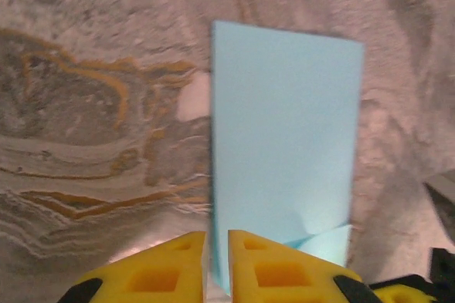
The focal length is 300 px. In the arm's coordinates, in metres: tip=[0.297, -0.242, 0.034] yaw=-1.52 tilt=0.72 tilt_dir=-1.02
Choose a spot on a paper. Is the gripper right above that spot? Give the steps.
Paper: pixel (286, 93)
Where the gripper would land: (181, 225)
Error right in the image: about 0.053 m
Error up in the image: about 0.047 m
Image right, in the arm's axes = (cos(yaw), sin(yaw)) = (cos(-1.52), sin(-1.52)) = (0.051, -0.999)
Image up, in the arm's axes = (-sin(yaw), cos(yaw)) = (0.999, 0.051)
Move = error right * image right + error up * image up = 0.053 * (0.051, -0.999) + 0.047 * (0.999, 0.051) = (0.050, -0.051) m
Target = tip + move = (0.297, -0.242) + (0.050, -0.051) = (0.347, -0.293) m
Length of the move = sqrt(0.050^2 + (-0.051)^2) = 0.071 m
Lined up (within 0.02 m)? 0.071 >= 0.02, so no
